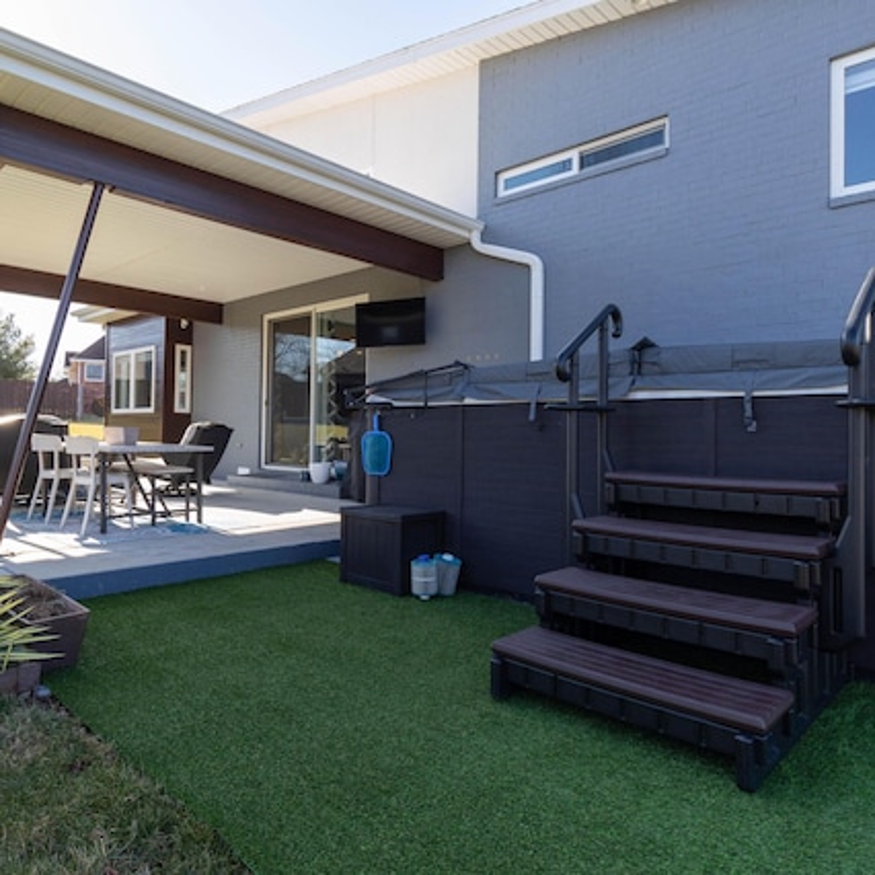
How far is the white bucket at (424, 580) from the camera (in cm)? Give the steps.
Edge pixels: (424, 554), (424, 600)
Real size ~ 28.8 cm
Size in pixels = 600 - 554 = 46 px
Focal length ~ 670 px
Distance from the camera = focal length * real size / size in pixels = 670 * 28.8 / 46 = 419.5 cm
